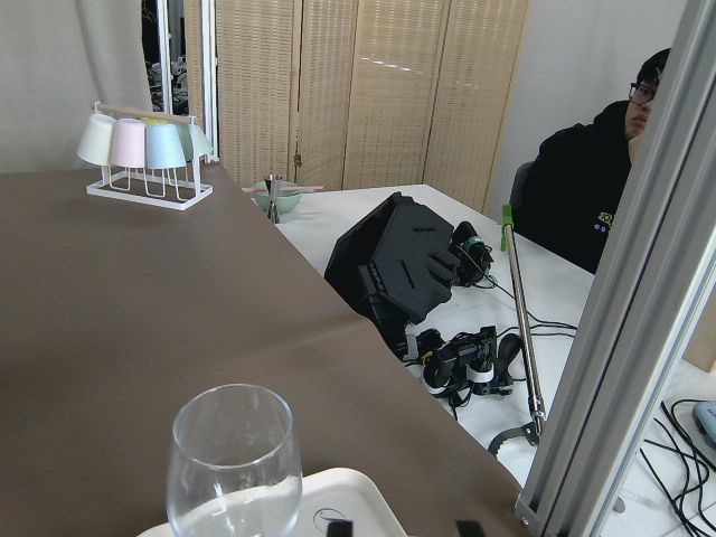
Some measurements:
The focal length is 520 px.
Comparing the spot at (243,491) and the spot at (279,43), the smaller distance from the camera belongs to the spot at (243,491).
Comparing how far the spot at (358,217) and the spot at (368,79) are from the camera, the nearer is the spot at (358,217).
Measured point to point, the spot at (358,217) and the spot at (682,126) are one hundred eleven centimetres apart.
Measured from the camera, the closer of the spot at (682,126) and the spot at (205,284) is the spot at (682,126).
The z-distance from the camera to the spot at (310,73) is one hundred eighty-one centimetres.
